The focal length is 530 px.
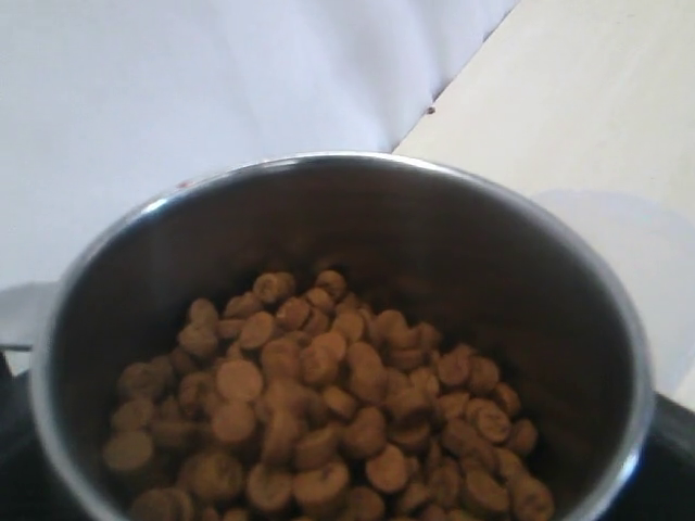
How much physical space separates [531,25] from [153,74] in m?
0.46

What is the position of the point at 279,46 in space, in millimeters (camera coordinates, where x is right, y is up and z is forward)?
(-46, 133, 375)

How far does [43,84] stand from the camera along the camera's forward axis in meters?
0.27

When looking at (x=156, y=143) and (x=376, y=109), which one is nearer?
(x=156, y=143)

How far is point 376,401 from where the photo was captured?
0.08m

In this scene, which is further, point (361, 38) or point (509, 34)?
point (509, 34)

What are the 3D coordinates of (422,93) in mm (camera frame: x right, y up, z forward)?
(76, 139, 524)

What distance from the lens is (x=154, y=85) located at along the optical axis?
31.3 centimetres

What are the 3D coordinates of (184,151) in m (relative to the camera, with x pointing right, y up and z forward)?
(-0.102, 0.054, 0.339)

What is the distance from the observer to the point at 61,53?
272 mm

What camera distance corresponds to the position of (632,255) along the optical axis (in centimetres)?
38.2

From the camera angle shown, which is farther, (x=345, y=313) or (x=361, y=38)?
(x=361, y=38)

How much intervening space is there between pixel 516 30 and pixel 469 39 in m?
0.08

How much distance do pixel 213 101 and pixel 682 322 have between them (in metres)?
0.33

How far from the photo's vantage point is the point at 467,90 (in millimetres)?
562

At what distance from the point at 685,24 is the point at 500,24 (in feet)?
0.60

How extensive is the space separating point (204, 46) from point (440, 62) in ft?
0.91

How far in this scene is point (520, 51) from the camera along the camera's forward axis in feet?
1.91

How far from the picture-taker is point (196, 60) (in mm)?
329

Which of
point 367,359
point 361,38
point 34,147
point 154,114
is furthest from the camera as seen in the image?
point 361,38

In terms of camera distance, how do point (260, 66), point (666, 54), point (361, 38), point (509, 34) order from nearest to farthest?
point (260, 66) → point (361, 38) → point (666, 54) → point (509, 34)

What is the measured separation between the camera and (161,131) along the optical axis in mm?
324

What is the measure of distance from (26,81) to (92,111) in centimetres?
3.4
